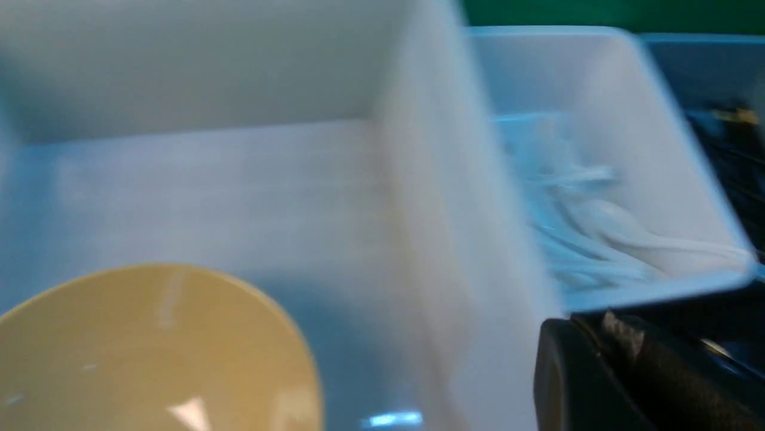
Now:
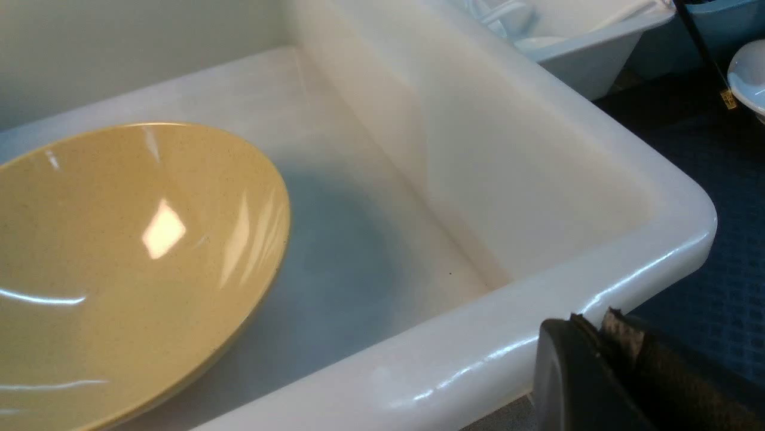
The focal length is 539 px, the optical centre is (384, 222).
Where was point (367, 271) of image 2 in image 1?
out of view
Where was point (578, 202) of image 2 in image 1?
out of view
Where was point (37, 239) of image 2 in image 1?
[83, 358]
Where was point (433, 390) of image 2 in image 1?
out of view
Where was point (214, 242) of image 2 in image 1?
[254, 399]
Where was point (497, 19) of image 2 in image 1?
[577, 174]
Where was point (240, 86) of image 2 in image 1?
[304, 165]
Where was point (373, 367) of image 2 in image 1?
out of view
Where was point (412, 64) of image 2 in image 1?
[495, 294]
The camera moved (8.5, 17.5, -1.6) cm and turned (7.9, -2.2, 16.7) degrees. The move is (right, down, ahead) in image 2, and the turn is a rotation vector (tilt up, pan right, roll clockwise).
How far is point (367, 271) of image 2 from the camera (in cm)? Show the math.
In image 1: out of view, so can't triangulate
Depth by eye ≈ 37.5 cm
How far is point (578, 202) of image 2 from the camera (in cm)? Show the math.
In image 1: out of view, so can't triangulate
Depth by eye ≈ 25.0 cm
